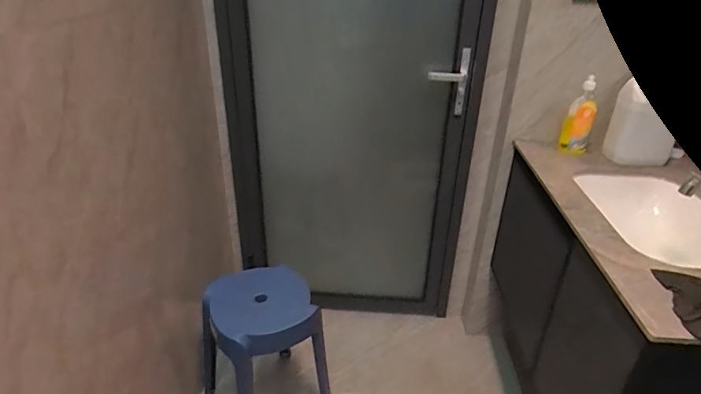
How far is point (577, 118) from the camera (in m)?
1.204
